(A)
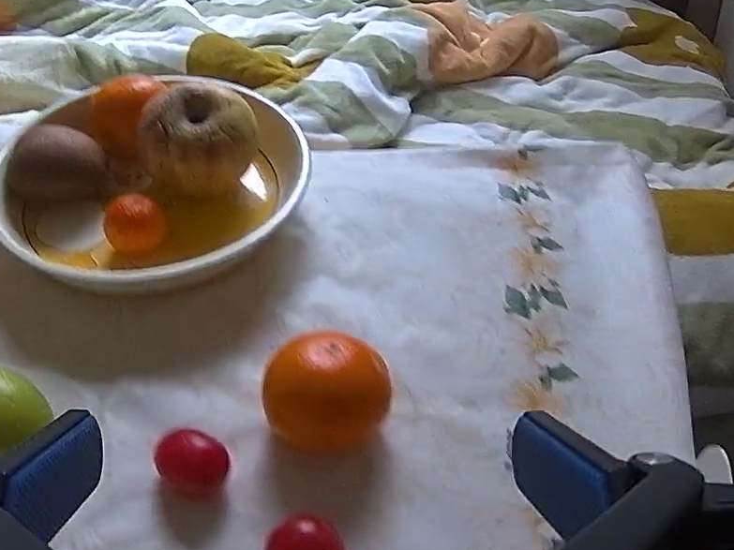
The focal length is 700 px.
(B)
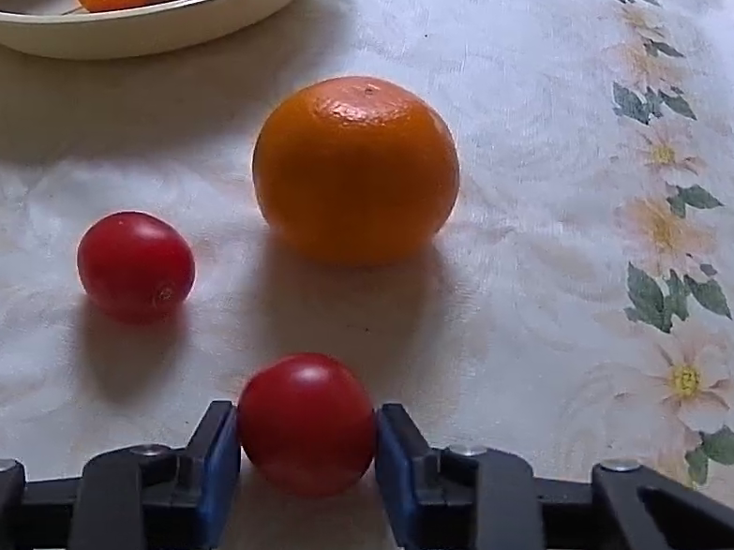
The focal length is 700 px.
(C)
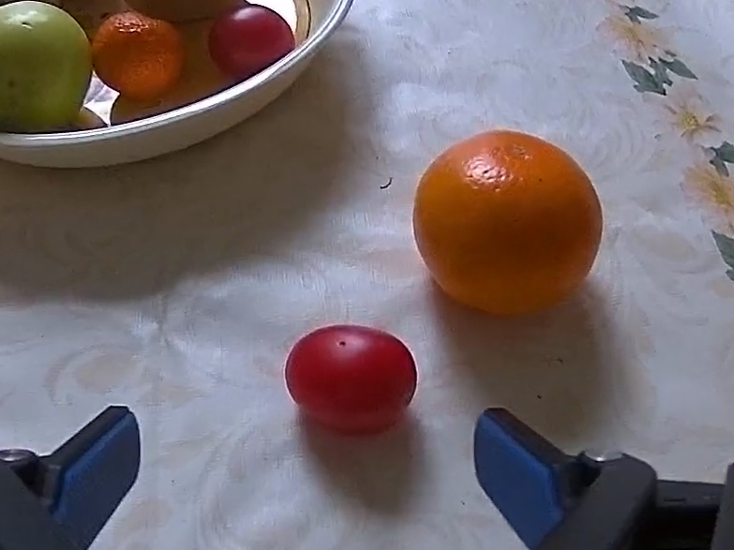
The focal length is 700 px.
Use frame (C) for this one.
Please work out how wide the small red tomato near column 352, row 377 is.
Looks like 3.4 centimeters.
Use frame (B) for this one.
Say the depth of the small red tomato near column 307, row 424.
Maybe 12.9 centimeters.
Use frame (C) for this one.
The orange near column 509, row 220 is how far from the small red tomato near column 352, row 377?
roughly 5.9 centimeters
